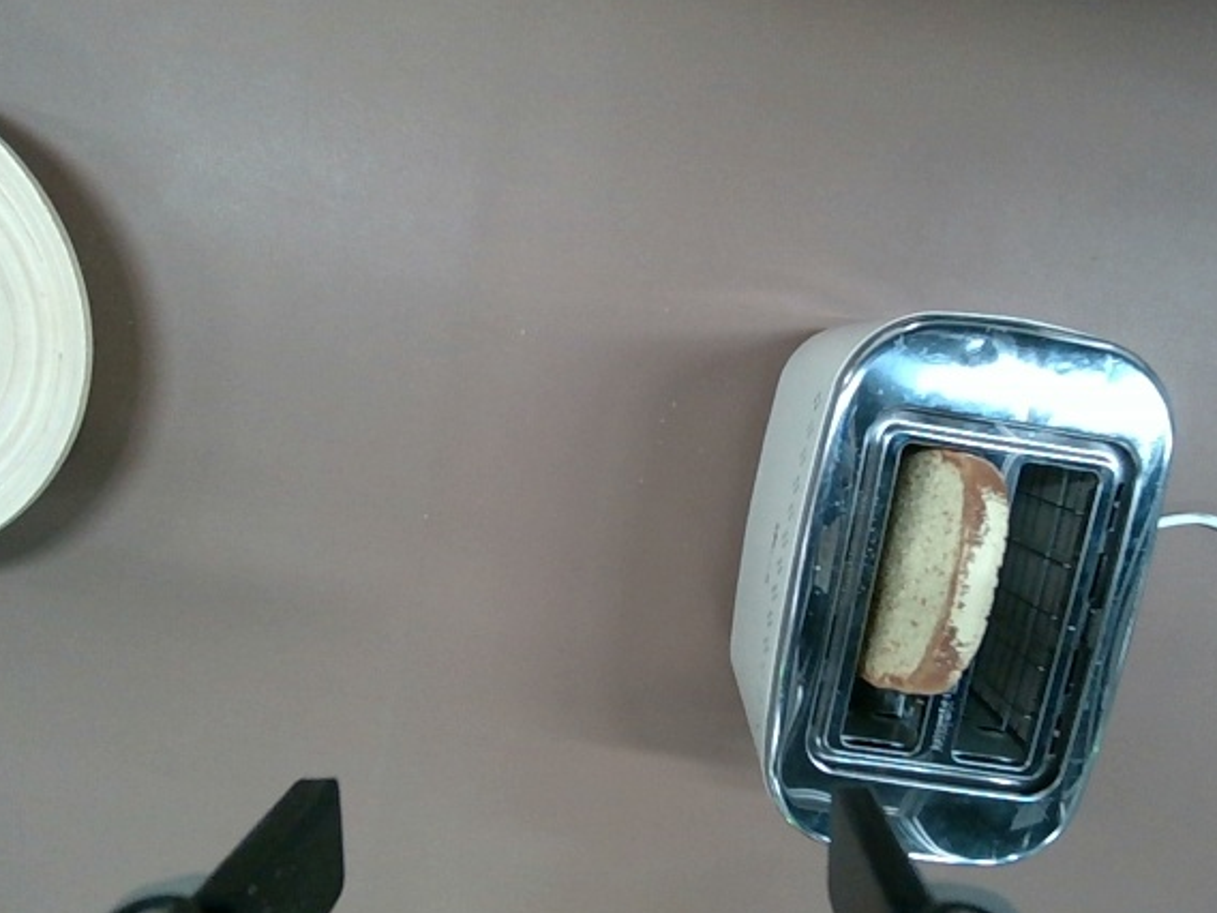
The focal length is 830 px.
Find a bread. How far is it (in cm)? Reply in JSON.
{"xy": [933, 573], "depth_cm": 33.6}
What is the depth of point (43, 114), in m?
0.494
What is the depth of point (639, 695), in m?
0.553
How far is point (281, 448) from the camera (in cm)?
52.5
